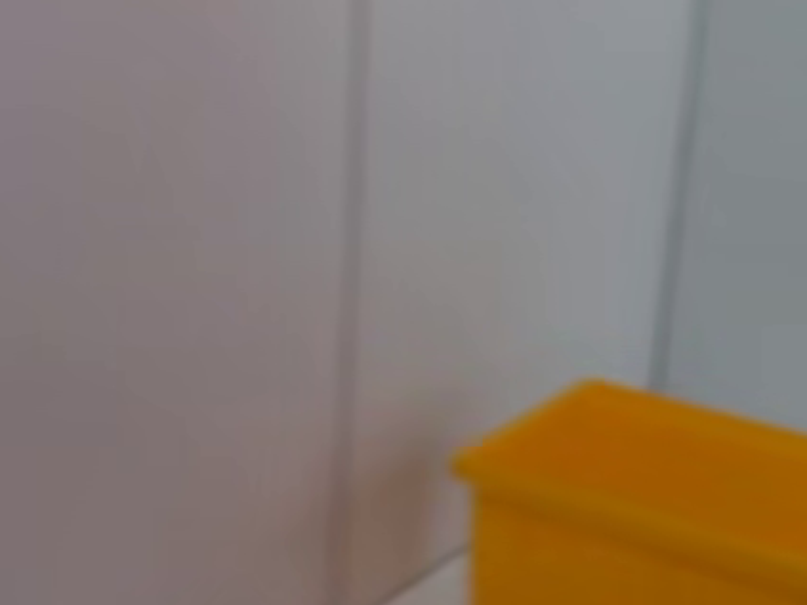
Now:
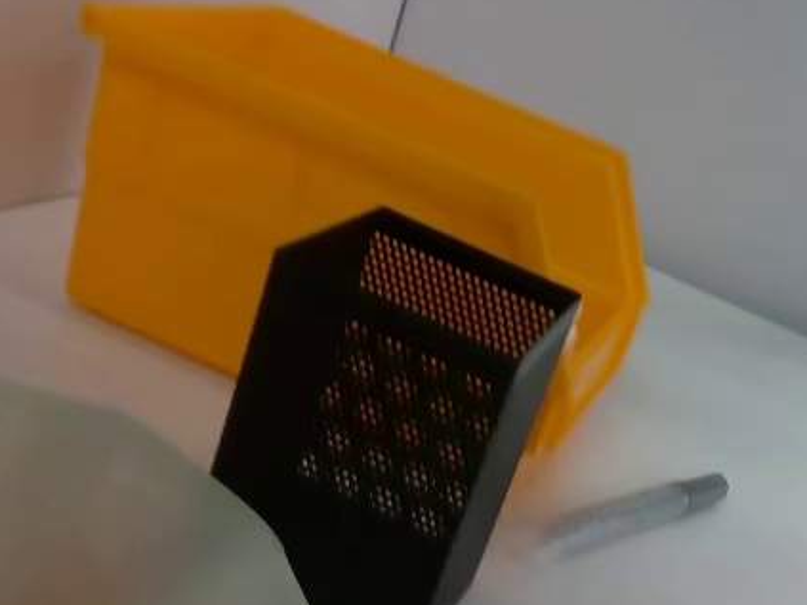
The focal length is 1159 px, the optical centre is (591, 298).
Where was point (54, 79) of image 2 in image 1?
[413, 480]
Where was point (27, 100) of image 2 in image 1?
[395, 507]
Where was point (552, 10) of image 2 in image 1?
out of view
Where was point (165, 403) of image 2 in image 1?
out of view
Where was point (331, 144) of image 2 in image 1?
[693, 556]
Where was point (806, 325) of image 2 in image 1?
out of view
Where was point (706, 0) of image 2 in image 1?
out of view
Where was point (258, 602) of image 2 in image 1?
out of view
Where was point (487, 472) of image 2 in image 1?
out of view
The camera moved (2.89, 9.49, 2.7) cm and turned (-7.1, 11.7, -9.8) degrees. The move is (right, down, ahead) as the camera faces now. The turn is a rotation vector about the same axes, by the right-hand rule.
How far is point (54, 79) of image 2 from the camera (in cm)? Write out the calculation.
Same point in image 1: (413, 480)
Lens distortion: small
With the camera's turn undone = (413, 480) rotated by (7.1, -11.7, 9.8) degrees = (145, 286)
Disparity in y = 286 − 79 = 207 px
Pixels from centre = 286 − 298 = -12 px
Depth = (focal length × move down − pixels from centre × move ahead) ÷ disparity = (1159 × 9.49 − (-12) × 2.7) ÷ 207 = (10998.91 − (-32.4)) ÷ 207 = 11031.31 ÷ 207 = 53.3 cm
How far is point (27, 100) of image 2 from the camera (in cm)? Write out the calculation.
Same point in image 1: (395, 507)
Lens distortion: small
With the camera's turn undone = (395, 507) rotated by (7.1, -11.7, 9.8) degrees = (122, 311)
Disparity in y = 311 − 100 = 211 px
Pixels from centre = 311 − 298 = 13 px
Depth = (focal length × move down − pixels from centre × move ahead) ÷ disparity = (1159 × 9.49 − 13 × 2.7) ÷ 211 = (10998.91 − 35.1) ÷ 211 = 10963.81 ÷ 211 = 52.0 cm
